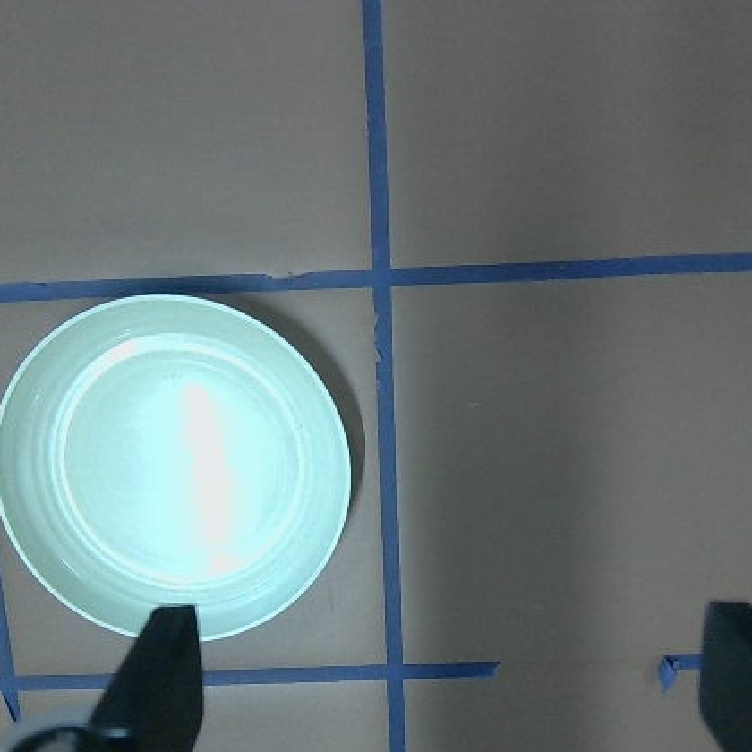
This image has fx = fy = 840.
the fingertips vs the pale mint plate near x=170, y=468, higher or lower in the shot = lower
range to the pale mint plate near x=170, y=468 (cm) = 48
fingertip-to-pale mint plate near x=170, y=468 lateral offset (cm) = left by 14
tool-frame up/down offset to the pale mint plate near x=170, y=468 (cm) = down by 5
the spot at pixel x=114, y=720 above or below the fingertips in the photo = below
